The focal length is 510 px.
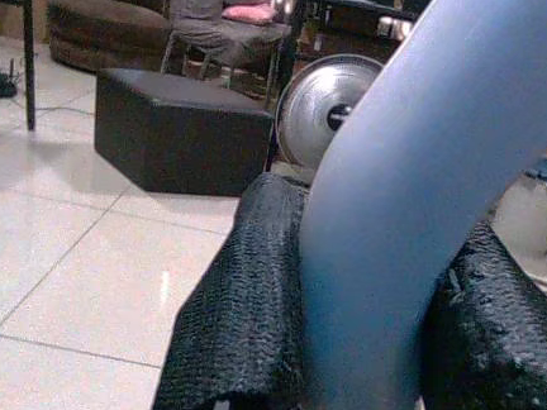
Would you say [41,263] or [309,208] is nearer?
[309,208]

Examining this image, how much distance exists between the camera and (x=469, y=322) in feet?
0.21

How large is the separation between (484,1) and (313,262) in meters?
0.04

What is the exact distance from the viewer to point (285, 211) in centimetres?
7.9

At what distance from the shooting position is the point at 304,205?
8.0 centimetres

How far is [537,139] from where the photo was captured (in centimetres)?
6.1

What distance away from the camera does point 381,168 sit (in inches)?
2.53

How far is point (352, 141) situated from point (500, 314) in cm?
2.9

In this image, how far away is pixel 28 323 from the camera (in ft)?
3.23

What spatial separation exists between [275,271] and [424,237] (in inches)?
0.77

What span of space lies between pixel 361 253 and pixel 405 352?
0.053 ft

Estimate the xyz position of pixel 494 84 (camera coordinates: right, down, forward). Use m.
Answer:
(0.026, -0.014, 0.059)

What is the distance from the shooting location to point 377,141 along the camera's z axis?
6.5cm

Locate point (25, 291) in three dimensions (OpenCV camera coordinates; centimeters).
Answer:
(-48.8, 16.9, 105.8)

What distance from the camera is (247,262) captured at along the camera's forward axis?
0.07m

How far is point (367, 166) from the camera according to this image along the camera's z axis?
0.216 feet

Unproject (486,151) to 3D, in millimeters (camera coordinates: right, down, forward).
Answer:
(26, -7, 61)

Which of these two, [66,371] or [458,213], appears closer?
[458,213]

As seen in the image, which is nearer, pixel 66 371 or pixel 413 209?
pixel 413 209
